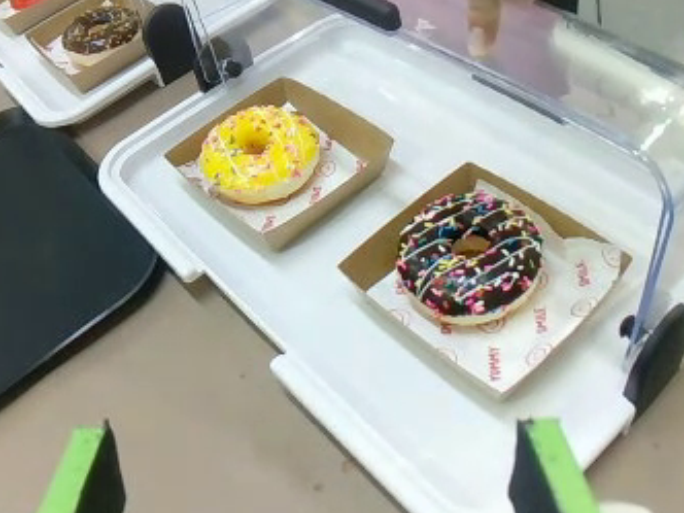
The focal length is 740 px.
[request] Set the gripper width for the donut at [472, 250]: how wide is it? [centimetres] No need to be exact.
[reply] 9 centimetres.
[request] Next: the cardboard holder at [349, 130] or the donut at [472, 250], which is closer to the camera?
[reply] The donut.
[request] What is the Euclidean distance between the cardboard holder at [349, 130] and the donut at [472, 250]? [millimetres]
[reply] 171 millimetres.
